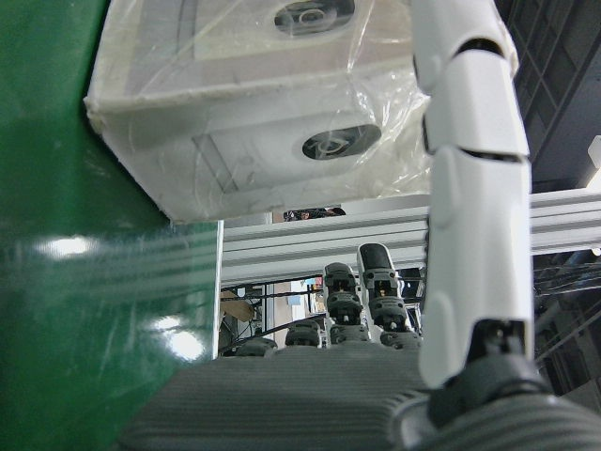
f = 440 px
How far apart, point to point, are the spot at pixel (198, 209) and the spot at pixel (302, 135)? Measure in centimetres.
7.5 centimetres

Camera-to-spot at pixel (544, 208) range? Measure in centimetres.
47.2 centimetres

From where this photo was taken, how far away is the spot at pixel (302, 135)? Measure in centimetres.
17.0 centimetres

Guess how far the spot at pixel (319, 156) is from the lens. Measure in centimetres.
18.3 centimetres

